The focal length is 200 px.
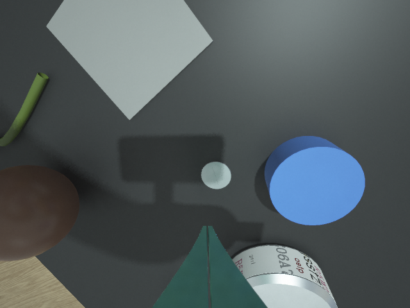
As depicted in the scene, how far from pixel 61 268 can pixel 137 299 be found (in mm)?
89

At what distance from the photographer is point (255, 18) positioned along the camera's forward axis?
11.9 centimetres

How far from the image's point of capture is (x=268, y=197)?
158 millimetres

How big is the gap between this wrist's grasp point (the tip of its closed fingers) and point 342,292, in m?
0.14

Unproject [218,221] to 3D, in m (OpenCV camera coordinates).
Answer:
(0.012, 0.057, 0.172)

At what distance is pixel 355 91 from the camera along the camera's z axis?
12.5cm

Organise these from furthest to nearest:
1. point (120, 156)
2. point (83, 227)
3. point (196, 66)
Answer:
point (83, 227) → point (120, 156) → point (196, 66)

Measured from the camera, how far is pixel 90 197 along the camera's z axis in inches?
7.13

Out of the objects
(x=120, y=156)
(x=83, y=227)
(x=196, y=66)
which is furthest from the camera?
(x=83, y=227)

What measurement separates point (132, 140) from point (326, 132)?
0.450 feet

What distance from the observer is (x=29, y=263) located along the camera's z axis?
47.32 inches

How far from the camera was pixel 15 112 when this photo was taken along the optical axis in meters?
0.16

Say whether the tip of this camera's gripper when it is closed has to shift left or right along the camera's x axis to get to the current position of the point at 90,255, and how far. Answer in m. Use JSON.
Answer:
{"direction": "left", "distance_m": 0.119}

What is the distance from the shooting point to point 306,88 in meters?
0.13

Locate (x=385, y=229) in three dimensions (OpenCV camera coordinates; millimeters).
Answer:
(136, 57, 153)

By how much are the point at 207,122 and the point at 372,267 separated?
0.18 m

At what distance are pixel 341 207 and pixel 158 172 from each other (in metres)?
0.13

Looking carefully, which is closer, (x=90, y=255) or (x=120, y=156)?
(x=120, y=156)

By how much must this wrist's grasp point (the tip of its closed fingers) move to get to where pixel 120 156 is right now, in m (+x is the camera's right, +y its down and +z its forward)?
(-0.070, -0.054, 0.013)

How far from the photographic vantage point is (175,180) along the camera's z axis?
0.16 metres

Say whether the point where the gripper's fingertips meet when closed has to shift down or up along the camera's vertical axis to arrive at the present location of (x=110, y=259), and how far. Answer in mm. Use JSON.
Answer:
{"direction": "down", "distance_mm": 50}

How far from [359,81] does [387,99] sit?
21mm

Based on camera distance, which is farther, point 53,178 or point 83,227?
point 83,227

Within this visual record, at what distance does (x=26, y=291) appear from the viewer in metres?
1.30

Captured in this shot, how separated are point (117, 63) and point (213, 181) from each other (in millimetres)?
106

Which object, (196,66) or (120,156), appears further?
(120,156)

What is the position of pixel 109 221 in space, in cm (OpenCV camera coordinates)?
(-8.8, 6.2, 18.8)
